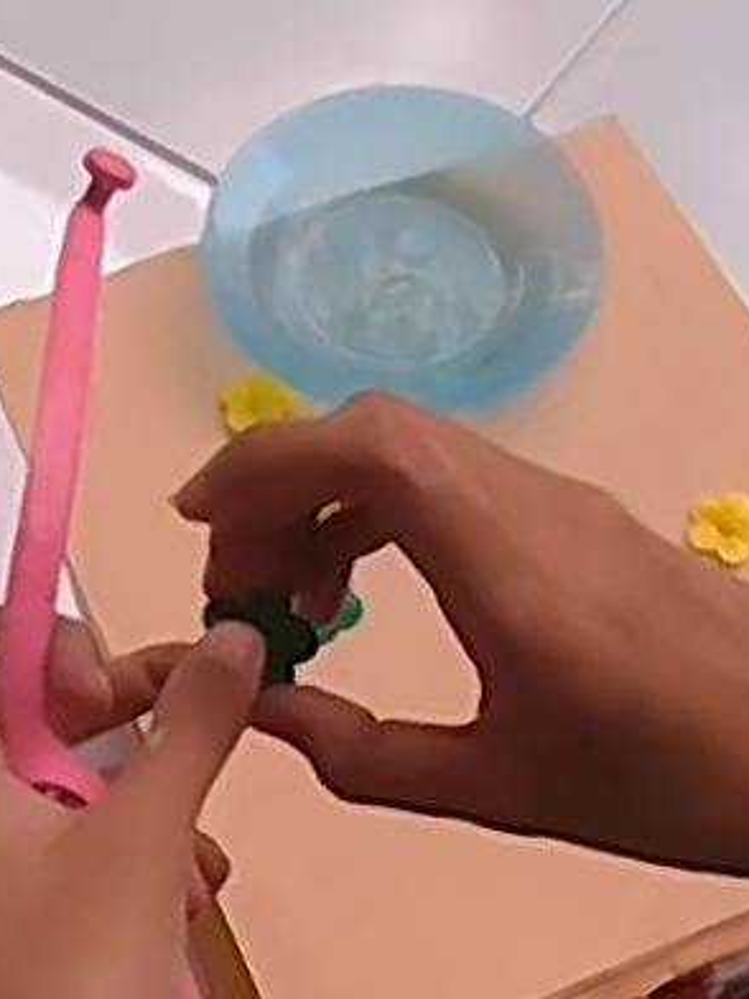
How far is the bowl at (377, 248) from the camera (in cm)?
57.1
